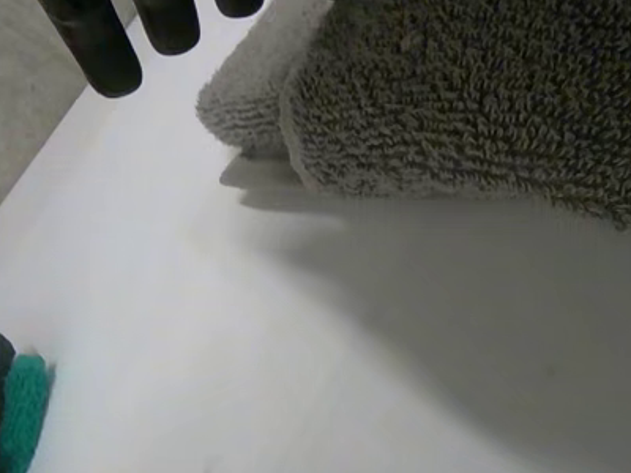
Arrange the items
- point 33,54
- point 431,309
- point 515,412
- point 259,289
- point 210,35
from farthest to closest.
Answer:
1. point 33,54
2. point 210,35
3. point 259,289
4. point 431,309
5. point 515,412

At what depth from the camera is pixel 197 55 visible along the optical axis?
0.416 m

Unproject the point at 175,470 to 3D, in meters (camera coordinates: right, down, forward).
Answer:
(-0.045, 0.077, 0.206)

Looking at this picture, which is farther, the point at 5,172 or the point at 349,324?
the point at 5,172

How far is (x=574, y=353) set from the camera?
0.456 feet

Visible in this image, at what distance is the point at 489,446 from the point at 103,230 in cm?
27.9

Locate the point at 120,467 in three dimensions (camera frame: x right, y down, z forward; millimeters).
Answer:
(-70, 83, 227)

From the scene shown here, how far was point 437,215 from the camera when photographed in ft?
0.615

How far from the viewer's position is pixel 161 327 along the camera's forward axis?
0.845ft

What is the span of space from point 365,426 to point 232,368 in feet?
0.211

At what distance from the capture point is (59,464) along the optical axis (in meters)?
0.256

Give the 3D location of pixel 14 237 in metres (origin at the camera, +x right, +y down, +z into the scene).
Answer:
(-0.236, 0.000, 0.501)

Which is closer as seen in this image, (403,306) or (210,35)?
(403,306)

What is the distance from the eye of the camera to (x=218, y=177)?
11.52 inches

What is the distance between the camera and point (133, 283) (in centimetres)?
29.6

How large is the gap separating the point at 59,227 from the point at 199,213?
18.4 cm

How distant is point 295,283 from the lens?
215mm

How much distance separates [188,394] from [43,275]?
0.704 ft

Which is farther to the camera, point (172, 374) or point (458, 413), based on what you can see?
point (172, 374)

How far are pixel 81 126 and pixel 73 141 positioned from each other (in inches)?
0.60

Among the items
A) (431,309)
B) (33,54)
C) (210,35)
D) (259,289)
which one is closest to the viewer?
(431,309)

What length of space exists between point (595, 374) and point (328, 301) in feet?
0.288

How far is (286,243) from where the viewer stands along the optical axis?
9.05 inches
